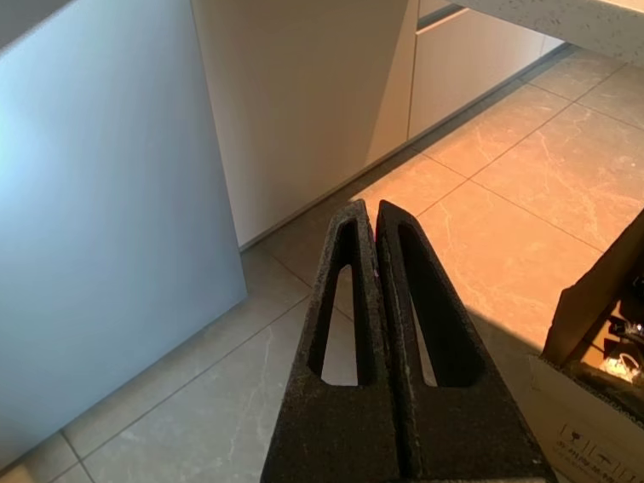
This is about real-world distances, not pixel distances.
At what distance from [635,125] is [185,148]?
145.8 centimetres

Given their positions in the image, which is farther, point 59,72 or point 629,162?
point 629,162

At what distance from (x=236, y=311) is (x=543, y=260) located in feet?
2.470

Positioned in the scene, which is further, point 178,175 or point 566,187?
point 566,187

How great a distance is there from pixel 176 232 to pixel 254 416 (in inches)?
15.51

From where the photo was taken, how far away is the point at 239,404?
1.101 meters

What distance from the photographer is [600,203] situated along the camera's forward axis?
1.473 metres

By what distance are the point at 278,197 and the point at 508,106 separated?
0.951m

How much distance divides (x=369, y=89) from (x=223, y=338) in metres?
0.661

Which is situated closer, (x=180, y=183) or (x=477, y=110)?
(x=180, y=183)

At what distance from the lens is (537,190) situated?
1511 mm

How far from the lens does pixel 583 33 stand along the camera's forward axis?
0.463 meters

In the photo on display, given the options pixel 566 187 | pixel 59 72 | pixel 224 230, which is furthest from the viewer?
pixel 566 187

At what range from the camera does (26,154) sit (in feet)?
2.406

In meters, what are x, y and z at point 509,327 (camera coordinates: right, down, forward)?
(0.414, 0.188, 1.216)

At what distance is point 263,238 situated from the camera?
1.395 metres

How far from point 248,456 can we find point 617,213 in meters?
1.119

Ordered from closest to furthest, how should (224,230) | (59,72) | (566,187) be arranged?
(59,72), (224,230), (566,187)

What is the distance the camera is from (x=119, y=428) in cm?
107.1

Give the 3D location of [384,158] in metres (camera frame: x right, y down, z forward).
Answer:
(0.166, -0.231, 1.490)

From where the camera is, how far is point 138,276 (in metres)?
0.981

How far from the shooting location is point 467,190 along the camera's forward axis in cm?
151.9

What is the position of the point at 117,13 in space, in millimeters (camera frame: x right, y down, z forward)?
(-273, -305, 721)
